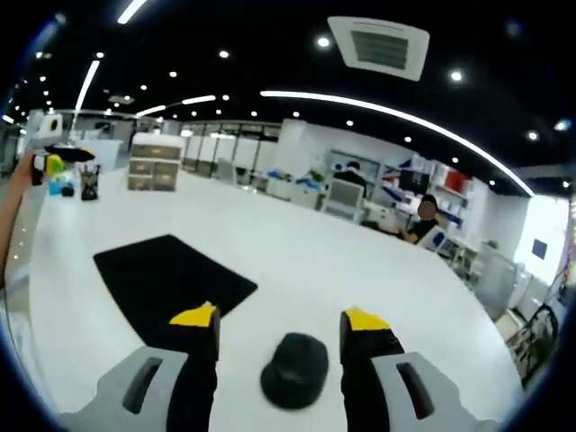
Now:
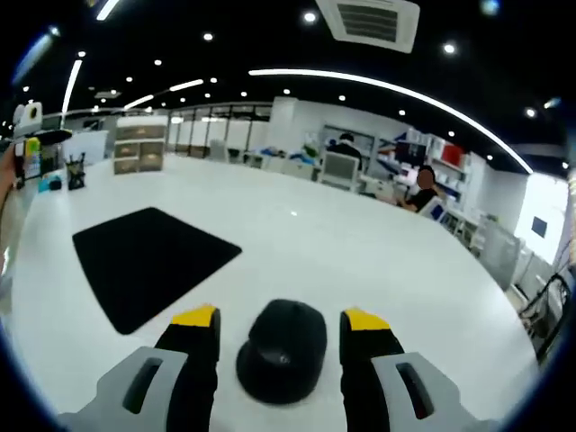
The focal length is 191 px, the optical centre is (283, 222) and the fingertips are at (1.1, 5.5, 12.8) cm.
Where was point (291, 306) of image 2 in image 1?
[301, 338]
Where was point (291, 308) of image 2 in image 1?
[301, 339]
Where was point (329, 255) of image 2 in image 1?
[333, 292]
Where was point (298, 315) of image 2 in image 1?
[307, 345]
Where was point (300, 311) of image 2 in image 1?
[309, 341]
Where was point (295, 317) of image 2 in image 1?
[305, 347]
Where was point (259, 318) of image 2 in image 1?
[278, 346]
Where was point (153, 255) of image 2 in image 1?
[177, 285]
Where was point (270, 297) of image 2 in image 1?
[285, 331]
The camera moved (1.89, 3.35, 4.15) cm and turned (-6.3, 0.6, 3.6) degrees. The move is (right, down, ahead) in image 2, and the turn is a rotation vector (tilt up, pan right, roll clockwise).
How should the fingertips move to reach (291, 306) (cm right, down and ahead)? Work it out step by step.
In image 1: (301, 338)
Lens distortion: too large to triangulate
Estimated depth ≈ 15.2 cm
Right of the camera ≈ 0.6 cm
Down from the camera ≈ 7.1 cm
Offset = (right, down, depth) - fingertips = (0.6, 7.1, 15.2) - (1.1, 5.5, 12.8) = (-0.5, 1.6, 2.4) cm
Would closing now pinch that exact spot? no
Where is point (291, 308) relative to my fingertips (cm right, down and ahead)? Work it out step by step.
In image 1: (301, 339)
Lens distortion: too large to triangulate
Estimated depth ≈ 14.9 cm
Right of the camera ≈ 0.6 cm
Down from the camera ≈ 7.2 cm
Offset = (right, down, depth) - fingertips = (0.6, 7.2, 14.9) - (1.1, 5.5, 12.8) = (-0.5, 1.7, 2.1) cm
Would closing now pinch that exact spot? no
